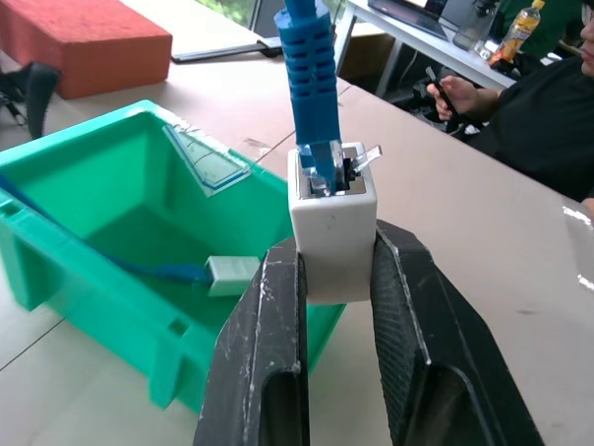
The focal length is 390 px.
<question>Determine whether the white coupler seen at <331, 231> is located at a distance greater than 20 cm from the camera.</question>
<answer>no</answer>
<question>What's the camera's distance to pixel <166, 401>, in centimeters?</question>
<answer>Looks like 19.1 cm.</answer>
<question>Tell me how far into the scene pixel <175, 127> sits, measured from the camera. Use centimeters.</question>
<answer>Around 25.5 cm.</answer>
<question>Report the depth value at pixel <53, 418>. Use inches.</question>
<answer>I'd estimate 7.0 in.</answer>
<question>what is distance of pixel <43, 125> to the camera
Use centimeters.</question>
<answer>Pixel <43, 125> sits about 31.7 cm away.</answer>
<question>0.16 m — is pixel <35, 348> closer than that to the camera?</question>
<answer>no</answer>
